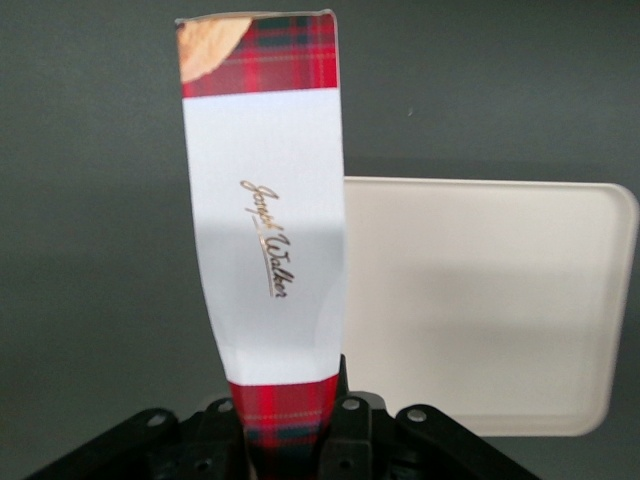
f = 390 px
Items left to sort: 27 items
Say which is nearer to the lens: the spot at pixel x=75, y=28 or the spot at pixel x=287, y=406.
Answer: The spot at pixel x=287, y=406 is nearer the lens.
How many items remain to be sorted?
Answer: There are 27 items left to sort.
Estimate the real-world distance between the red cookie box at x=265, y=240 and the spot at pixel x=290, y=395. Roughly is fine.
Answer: Somewhere around 44 mm.
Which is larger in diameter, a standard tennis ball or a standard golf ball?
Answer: A standard tennis ball
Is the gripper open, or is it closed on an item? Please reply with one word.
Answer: Closed
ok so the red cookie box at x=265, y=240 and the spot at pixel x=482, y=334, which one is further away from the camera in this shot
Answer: The more distant is the spot at pixel x=482, y=334.
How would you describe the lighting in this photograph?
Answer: Rather dim, with soft shadows
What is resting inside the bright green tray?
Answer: The tray is cream, and appears empty.
